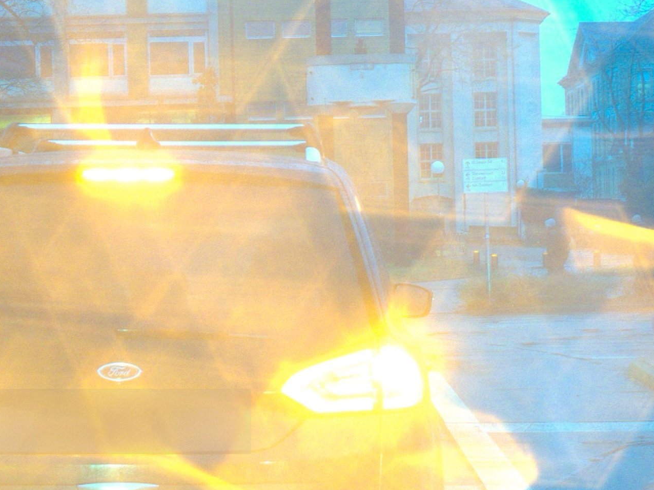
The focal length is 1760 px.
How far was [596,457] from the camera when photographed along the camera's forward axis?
41.3ft

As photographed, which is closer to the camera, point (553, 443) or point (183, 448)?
point (183, 448)

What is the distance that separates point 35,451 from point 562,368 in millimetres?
8349

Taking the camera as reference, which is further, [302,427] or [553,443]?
[553,443]

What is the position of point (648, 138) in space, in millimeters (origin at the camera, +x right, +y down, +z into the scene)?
(2295, -756, 12533)

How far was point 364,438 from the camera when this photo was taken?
4.74m

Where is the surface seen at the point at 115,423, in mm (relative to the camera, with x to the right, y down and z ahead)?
(-568, 477, 4731)

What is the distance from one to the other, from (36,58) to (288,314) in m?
8.39

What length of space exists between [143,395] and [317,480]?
0.52 m

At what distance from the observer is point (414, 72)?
56663 millimetres

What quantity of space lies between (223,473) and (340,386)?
0.40m

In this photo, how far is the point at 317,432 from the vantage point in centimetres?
471

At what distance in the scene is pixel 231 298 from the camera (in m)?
4.72

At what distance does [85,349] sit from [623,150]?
836 centimetres

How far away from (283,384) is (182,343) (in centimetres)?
29

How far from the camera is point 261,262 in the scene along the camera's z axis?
4.79 m

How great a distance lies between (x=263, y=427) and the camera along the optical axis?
15.6 ft

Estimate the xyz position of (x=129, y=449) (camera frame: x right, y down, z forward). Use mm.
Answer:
(-528, 543, 4704)

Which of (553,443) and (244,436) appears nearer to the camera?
(244,436)

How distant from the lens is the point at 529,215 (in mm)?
12663

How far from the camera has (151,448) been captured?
4.67 m
